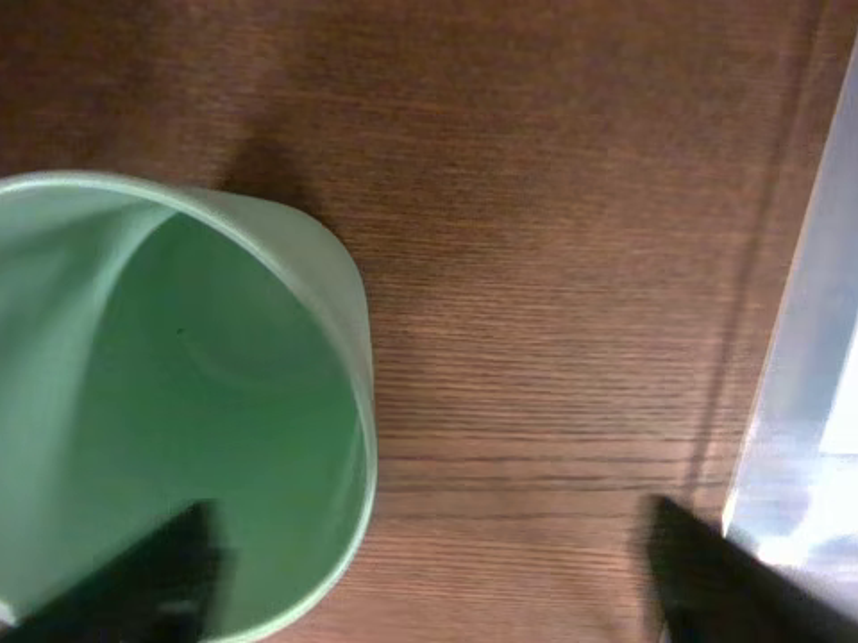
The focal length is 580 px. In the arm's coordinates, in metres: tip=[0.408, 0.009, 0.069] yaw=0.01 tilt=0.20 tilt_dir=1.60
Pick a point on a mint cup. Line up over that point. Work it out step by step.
Mint cup: pixel (120, 354)
Where the gripper would land: (436, 366)
Error right in the picture ≈ -0.083 m
Error up in the picture ≈ 0.010 m
Picture right, in the arm's axes = (cos(yaw), sin(yaw)) = (cos(0.01), sin(0.01)) = (1.000, 0.010)
Picture up, in the arm's axes = (-sin(yaw), cos(yaw)) = (-0.010, 1.000)
Move = error right × picture right + error up × picture up = -0.083 × (1.000, 0.010) + 0.010 × (-0.010, 1.000) = (-0.083, 0.009) m
Goal = tip + move = (0.408, 0.009) + (-0.083, 0.009) = (0.325, 0.018) m
Distance to move = √((-0.083)² + 0.009²) = 0.083 m
Already lined up (within 0.02 m)? 0.083 ≥ 0.02, so no
